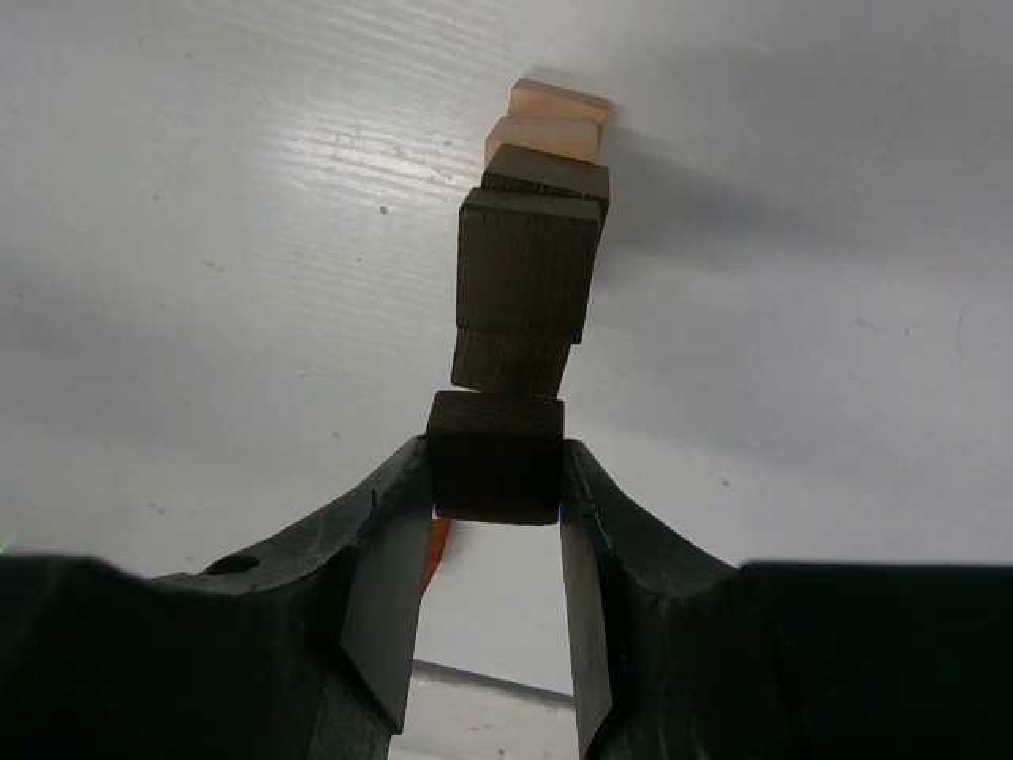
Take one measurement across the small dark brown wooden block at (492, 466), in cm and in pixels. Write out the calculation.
True size ≈ 3.1 cm
Edge pixels: (488, 522), (499, 394)
Size in pixels = √((499 − 488)² + (522 − 394)²) = 128 px
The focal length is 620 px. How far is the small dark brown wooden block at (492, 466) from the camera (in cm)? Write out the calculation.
Distance = focal length × true size ÷ size in pixels = 620 × 3.1 ÷ 128 = 15.0 cm
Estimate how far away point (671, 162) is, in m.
0.20
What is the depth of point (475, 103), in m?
0.20
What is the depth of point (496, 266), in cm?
13.5
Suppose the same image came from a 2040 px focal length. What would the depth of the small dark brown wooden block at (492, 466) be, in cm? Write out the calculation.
Distance = focal length × true size ÷ size in pixels = 2040 × 3.1 ÷ 128 = 49.4 cm
